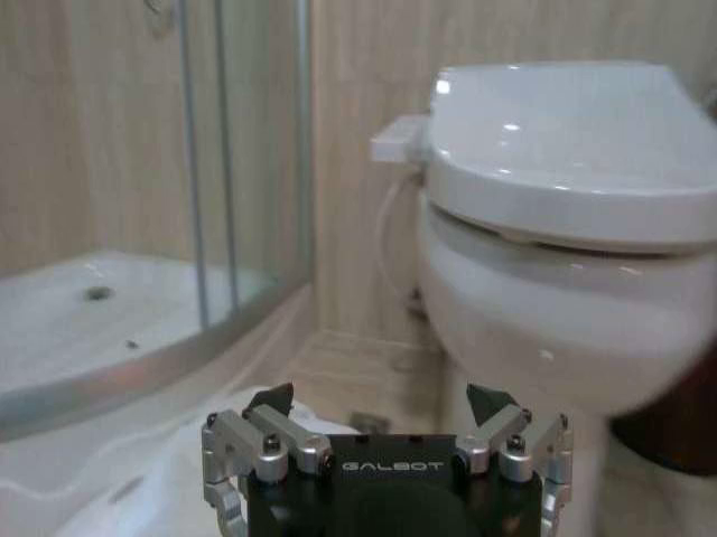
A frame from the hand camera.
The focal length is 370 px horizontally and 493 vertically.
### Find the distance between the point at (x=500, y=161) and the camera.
40.7 centimetres.

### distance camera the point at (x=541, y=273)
36.6 centimetres.

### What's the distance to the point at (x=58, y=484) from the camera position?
60.7 centimetres.

